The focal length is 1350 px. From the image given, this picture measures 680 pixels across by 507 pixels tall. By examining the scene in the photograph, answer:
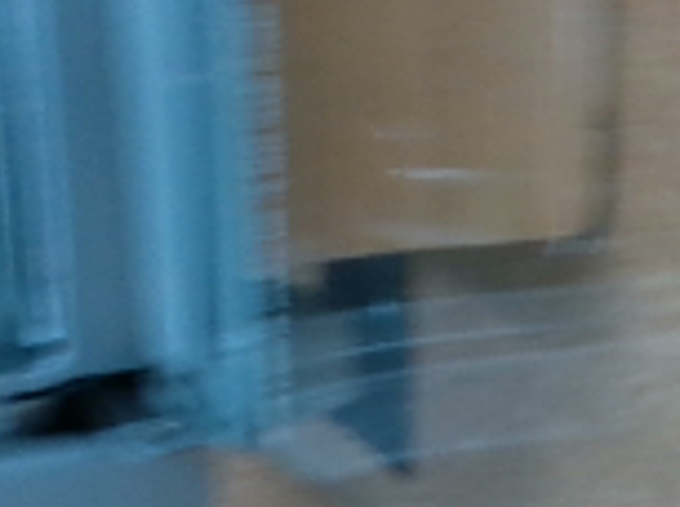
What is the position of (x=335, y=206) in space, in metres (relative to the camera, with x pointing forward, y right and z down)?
(0.191, -0.001, -0.007)

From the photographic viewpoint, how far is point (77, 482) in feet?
0.601

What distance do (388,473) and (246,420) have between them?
0.449 ft

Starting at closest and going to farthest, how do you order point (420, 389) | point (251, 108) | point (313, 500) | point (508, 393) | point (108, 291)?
point (251, 108), point (108, 291), point (508, 393), point (420, 389), point (313, 500)

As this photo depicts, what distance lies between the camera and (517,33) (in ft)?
0.638

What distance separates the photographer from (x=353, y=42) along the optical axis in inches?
7.31

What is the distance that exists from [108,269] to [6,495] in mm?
32

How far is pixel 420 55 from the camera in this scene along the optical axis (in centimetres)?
19.0

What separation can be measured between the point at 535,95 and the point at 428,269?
76 mm

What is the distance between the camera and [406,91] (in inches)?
7.50

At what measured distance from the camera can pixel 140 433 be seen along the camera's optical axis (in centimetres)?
18.6

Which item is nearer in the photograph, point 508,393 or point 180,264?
point 180,264

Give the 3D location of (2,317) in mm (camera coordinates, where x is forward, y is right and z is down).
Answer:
(195, -47, 9)

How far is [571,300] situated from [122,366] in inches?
2.98

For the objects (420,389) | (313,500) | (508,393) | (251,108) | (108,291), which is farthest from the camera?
(313,500)

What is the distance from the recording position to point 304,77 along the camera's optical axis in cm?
18.4

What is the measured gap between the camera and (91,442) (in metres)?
0.184

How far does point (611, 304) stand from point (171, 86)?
0.080 metres

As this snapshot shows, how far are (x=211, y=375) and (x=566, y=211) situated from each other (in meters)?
0.062

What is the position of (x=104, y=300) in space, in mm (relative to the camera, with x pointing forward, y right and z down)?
(185, -31, 6)

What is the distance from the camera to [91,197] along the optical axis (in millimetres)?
182

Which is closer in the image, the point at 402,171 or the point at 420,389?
the point at 402,171

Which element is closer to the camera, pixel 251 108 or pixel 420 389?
pixel 251 108
